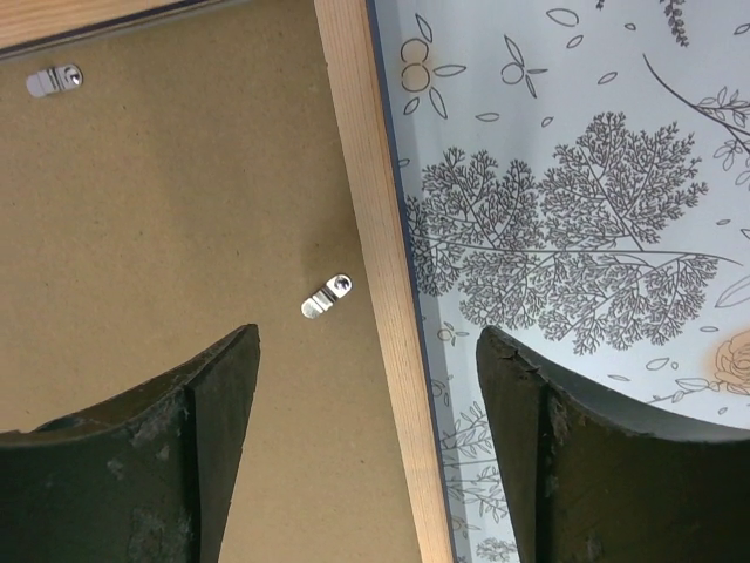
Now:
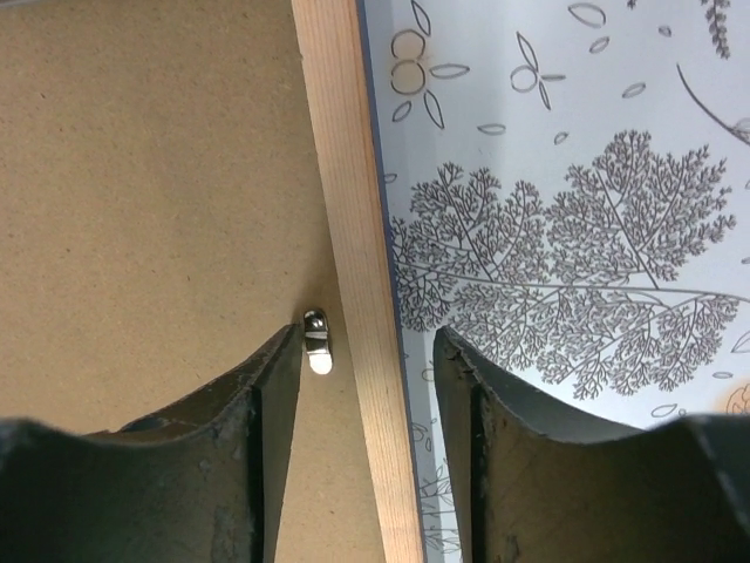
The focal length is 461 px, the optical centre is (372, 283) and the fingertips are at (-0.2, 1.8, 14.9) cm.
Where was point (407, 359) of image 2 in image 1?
[424, 321]
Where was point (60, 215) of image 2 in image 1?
[135, 203]
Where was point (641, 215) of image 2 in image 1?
[622, 185]
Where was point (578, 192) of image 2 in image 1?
[565, 168]
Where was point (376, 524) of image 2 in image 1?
[401, 469]
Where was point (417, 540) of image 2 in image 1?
[437, 482]
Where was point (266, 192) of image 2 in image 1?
[300, 177]
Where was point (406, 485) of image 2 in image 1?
[425, 428]
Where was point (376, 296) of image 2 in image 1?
[394, 261]
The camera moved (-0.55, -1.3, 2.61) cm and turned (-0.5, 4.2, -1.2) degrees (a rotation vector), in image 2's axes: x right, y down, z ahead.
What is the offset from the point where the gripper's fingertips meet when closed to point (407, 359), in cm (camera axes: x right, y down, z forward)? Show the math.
Match in image 1: (424, 321)
Lens distortion: small
With the camera's turn undone = (424, 321) rotated by (0.5, -4.2, 1.2) degrees = (389, 317)
Shift in y = 317 - 359 = -42 px
Pixels from centre = 317 - 283 = 34 px
Depth = (focal length * move down - pixels from centre * move ahead) / shift = (461 * (-1.3) - 34 * 2.61) / (-42) = (-599.3 - 88.74) / (-42) = -688.04 / (-42) = 16.4 cm
Right of the camera = (x - centre x) * depth / focal length = (407 - 372) * 16.4 / 461 = 1.2 cm
Down from the camera = (y - centre y) * depth / focal length = (359 - 283) * 16.4 / 461 = 2.7 cm
Offset = (right, down, depth) - fingertips = (1.2, 2.7, 16.4) - (-0.2, 1.8, 14.9) = (1.4, 0.9, 1.5) cm
Between the fingers? maybe
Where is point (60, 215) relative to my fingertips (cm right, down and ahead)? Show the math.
Match in image 1: (135, 203)
Lens distortion: small
With the camera's turn undone = (135, 203) rotated by (0.5, -4.2, 1.2) degrees = (92, 190)
Shift in x = 92 - 60 = 32 px
Pixels from centre = 92 - 372 = -280 px
Depth = (focal length * move right - pixels from centre * move ahead) / shift = (461 * (-0.55) - (-280) * 2.61) / 32 = (-253.55 - (-730.8)) / 32 = 477.25 / 32 = 14.9 cm
Right of the camera = (x - centre x) * depth / focal length = (60 - 372) * 14.9 / 461 = -10.1 cm
Down from the camera = (y - centre y) * depth / focal length = (215 - 283) * 14.9 / 461 = -2.2 cm
Offset = (right, down, depth) - fingertips = (-10.1, -2.2, 14.9) - (-0.2, 1.8, 14.9) = (-9.9, -4.0, 0.0) cm
Between the fingers? no
